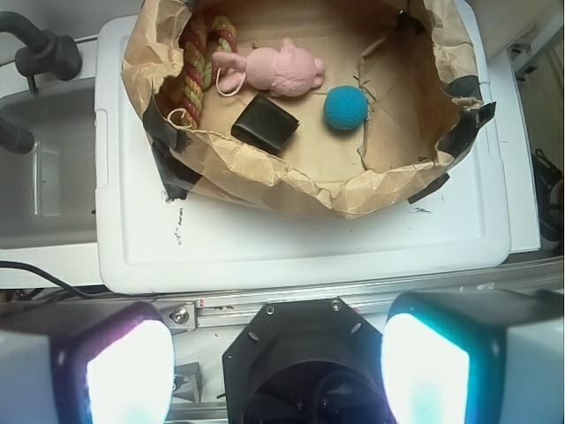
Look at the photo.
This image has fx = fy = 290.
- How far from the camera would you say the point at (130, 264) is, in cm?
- 27.9 cm
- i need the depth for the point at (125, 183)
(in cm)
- 28.4 cm
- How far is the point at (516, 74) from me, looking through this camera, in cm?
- 28.5 cm
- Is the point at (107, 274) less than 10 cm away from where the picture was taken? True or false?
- false
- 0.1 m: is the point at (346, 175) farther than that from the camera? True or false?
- true
